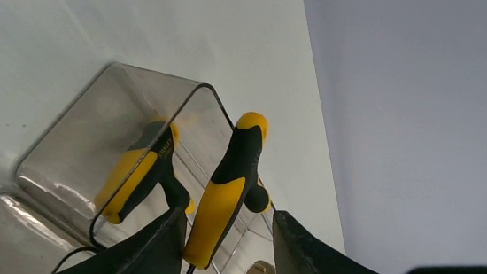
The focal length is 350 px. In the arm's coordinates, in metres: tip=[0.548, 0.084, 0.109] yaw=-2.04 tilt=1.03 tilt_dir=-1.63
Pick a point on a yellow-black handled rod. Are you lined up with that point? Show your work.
Yellow-black handled rod: at (224, 189)
Where the gripper would land if lowered straight down: (156, 185)
Offset right in the picture ≈ 0.000 m
Offset up in the picture ≈ 0.013 m
Picture right, in the arm's axes = (cos(yaw), sin(yaw)) = (cos(-2.04), sin(-2.04)) = (-0.452, -0.892)
Picture up, in the arm's axes = (-sin(yaw), cos(yaw)) = (0.892, -0.452)
Move = offset right · picture right + offset up · picture up = 0.000 · (-0.452, -0.892) + 0.013 · (0.892, -0.452) = (0.012, -0.006) m
New position = tip + move = (0.548, 0.084) + (0.012, -0.006) = (0.560, 0.078) m
Length of the move = √(0.012² + (-0.006)²) = 0.013 m
Lined up (within 0.02 m)? 0.013 < 0.02, so yes
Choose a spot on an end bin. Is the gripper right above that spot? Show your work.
End bin: at (79, 136)
Where the gripper would land if lowered straight down: (156, 185)
Offset right in the picture ≈ -0.013 m
Offset up in the picture ≈ 0.023 m
Picture right, in the arm's axes = (cos(yaw), sin(yaw)) = (cos(-2.04), sin(-2.04)) = (-0.452, -0.892)
Picture up, in the arm's axes = (-sin(yaw), cos(yaw)) = (0.892, -0.452)
Move = offset right · picture right + offset up · picture up = -0.013 · (-0.452, -0.892) + 0.023 · (0.892, -0.452) = (0.026, 0.001) m
New position = tip + move = (0.548, 0.084) + (0.026, 0.001) = (0.574, 0.085) m
Length of the move = √(0.026² + 0.001²) = 0.026 m
Lined up (within 0.02 m)? 0.026 ≥ 0.02, so no
